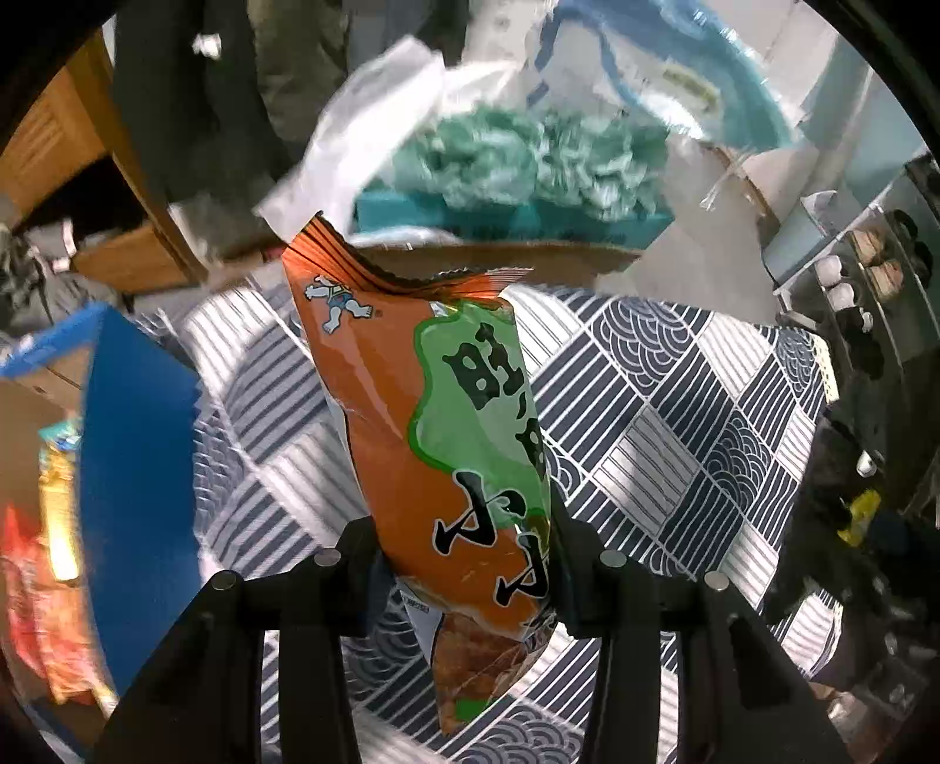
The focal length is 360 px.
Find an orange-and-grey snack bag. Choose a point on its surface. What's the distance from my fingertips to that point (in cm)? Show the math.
Where the fingertips would meet: at (467, 490), depth ~ 13.1 cm
Orange-and-grey snack bag: at (419, 364), depth ~ 8.1 cm
Forward = object depth - fingertip depth = 8.1 - 13.1 = -5.0 cm
Right of the fingertips ~ -1.1 cm
Down from the fingertips ~ -4.2 cm
Distance = sqrt(forward**2 + right**2 + down**2) = sqrt((-5.0)**2 + (-1.1)**2 + (-4.2)**2) = 6.6 cm
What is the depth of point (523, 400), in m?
0.094
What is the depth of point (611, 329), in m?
0.239
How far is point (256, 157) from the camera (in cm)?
29.4
